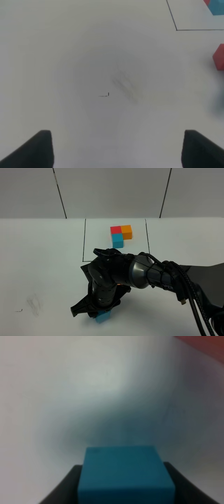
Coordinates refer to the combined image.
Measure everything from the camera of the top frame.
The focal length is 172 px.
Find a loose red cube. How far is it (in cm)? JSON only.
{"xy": [219, 57], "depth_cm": 35.2}
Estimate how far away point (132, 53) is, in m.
0.376
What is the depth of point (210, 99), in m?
0.317
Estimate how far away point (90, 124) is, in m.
0.290
